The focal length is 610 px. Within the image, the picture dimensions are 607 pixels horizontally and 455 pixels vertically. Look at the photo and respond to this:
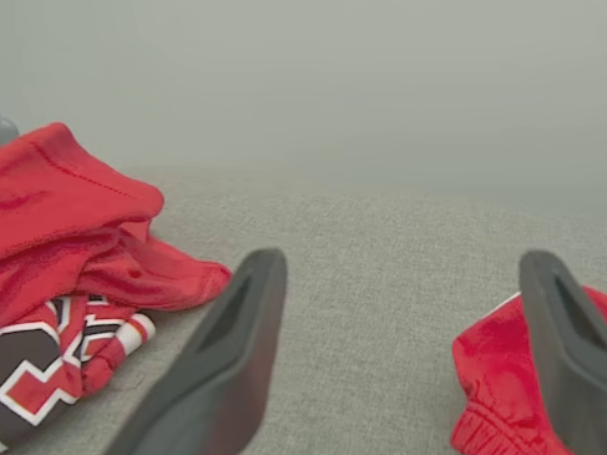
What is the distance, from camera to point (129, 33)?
798 millimetres

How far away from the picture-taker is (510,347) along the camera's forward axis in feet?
0.762

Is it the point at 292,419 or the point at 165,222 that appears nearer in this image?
the point at 292,419

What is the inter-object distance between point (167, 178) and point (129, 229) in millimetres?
172

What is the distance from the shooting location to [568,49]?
2.037 feet

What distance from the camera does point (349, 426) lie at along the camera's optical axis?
24.7 cm

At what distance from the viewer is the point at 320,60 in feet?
2.392

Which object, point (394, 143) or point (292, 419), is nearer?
point (292, 419)

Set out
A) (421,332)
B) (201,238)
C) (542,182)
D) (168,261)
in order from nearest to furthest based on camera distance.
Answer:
(421,332) → (168,261) → (201,238) → (542,182)

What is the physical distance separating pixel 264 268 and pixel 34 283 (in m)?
0.193

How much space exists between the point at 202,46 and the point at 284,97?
4.53 inches

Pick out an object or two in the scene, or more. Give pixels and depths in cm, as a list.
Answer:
- elastic waistband (521, 444): 19.7 cm

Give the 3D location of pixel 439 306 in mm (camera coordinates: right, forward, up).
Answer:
(71, 314, -41)

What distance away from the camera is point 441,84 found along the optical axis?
0.690 m

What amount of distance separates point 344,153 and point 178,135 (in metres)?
0.225

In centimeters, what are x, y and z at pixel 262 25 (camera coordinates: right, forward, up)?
(-4.6, 73.4, 23.7)

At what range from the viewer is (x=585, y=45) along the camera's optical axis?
61.4 centimetres

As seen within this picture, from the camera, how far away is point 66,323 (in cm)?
26.9
